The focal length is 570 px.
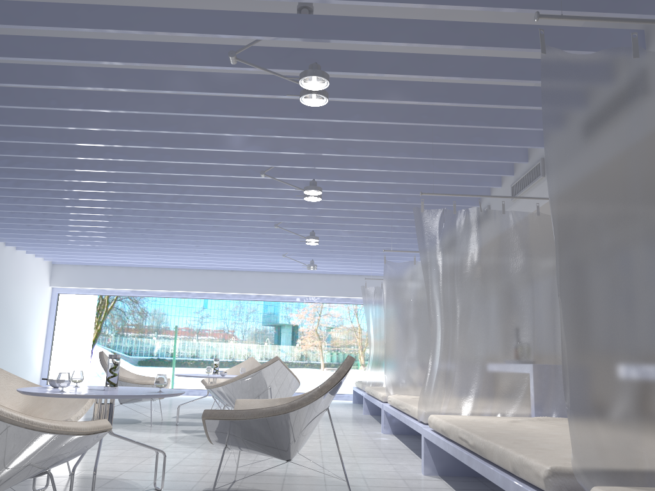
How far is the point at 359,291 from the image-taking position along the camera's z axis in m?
11.3

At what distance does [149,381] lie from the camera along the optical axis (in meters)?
5.89

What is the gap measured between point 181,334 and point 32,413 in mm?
9480

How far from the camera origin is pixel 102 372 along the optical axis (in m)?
12.6

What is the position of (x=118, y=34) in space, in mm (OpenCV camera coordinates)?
(-1571, -1586, 4267)

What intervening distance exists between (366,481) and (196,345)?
32.2 ft

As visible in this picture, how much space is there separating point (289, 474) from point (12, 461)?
2.10 meters

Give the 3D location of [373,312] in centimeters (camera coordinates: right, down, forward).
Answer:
(69, 100, 841)

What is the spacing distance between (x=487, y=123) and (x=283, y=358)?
9506mm

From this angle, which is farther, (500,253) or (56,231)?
(56,231)

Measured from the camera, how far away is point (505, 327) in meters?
4.05

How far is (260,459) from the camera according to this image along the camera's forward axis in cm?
415

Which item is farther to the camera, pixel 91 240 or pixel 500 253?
pixel 91 240

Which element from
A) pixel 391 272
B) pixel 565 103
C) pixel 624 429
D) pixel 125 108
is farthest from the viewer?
pixel 391 272

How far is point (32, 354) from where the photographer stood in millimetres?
10607

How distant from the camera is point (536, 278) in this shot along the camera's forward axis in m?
4.08

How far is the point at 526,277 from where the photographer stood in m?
4.08

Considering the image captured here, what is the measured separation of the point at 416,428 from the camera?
411 cm

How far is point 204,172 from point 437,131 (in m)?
2.30

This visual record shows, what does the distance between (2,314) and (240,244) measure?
429cm

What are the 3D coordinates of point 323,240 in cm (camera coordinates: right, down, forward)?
(-5, -8, 827)

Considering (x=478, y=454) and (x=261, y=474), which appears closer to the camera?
(x=478, y=454)

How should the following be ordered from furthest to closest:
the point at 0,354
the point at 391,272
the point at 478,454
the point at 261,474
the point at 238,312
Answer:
the point at 238,312 → the point at 0,354 → the point at 391,272 → the point at 261,474 → the point at 478,454
